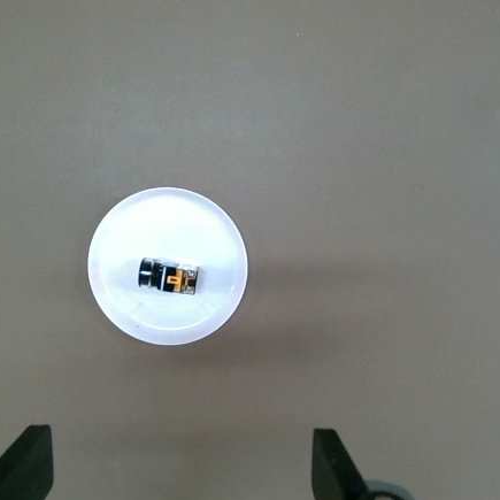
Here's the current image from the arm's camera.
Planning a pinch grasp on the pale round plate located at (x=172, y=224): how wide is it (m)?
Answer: 0.186 meters.
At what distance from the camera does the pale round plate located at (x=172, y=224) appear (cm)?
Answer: 52.8 centimeters.
